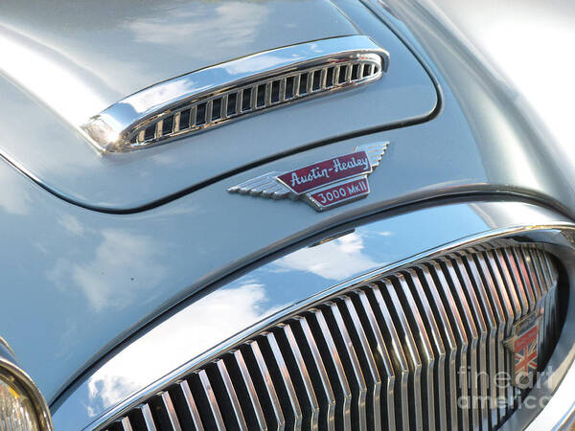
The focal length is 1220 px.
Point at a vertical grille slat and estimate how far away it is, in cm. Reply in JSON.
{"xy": [287, 384], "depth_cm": 118.3}
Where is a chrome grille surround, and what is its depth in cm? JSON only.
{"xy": [236, 93], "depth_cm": 128.6}
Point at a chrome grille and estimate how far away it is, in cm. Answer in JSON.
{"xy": [256, 98], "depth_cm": 130.0}
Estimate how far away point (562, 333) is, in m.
1.457
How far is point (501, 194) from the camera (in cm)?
137.1
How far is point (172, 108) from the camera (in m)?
1.255
